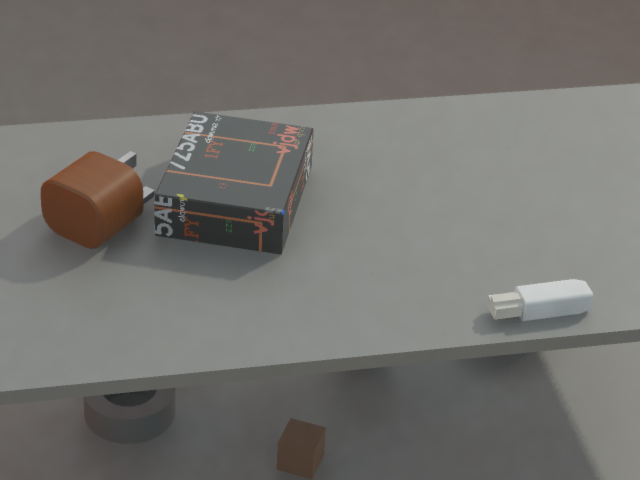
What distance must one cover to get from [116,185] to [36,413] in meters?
0.172

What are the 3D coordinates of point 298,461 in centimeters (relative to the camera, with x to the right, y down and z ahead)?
(-1.2, 12.4, 88.1)

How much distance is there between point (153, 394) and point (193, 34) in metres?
2.788

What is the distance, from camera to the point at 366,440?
913mm

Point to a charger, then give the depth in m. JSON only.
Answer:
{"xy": [94, 198], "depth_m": 0.810}

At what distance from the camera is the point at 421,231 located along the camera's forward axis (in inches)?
33.76

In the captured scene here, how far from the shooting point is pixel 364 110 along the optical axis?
955 mm

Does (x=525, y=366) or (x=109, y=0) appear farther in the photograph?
(x=109, y=0)

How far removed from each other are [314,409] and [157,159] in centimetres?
17.4

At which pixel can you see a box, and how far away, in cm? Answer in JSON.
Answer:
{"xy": [234, 182], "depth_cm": 83.8}

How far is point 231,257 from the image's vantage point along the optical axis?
0.831 meters

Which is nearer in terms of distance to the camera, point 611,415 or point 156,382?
point 156,382

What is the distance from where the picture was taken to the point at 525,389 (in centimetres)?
95.5

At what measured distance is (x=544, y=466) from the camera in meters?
0.903

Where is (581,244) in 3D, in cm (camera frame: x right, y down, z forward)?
(14.2, 0.2, 85.5)

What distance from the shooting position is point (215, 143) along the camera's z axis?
0.867 meters

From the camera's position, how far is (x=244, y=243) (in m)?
0.834

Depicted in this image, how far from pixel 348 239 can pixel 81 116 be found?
256.3 centimetres

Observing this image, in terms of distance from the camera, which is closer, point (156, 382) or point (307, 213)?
point (156, 382)
